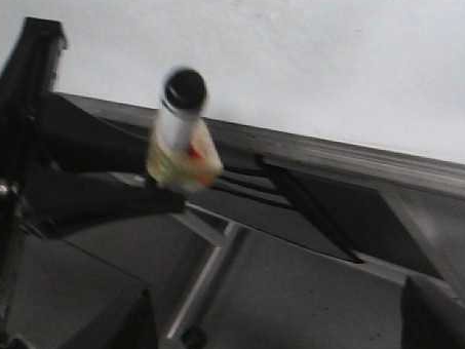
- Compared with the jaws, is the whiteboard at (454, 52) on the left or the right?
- Right.
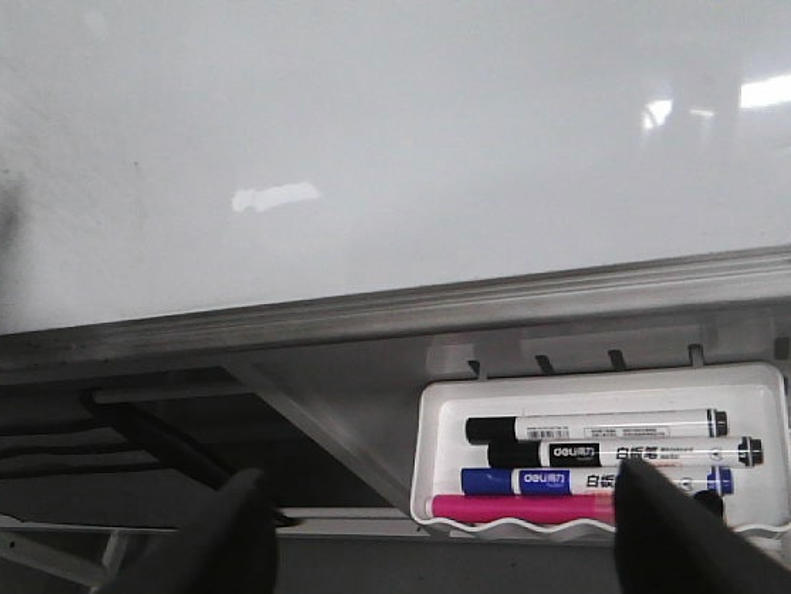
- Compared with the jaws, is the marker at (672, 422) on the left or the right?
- Right.
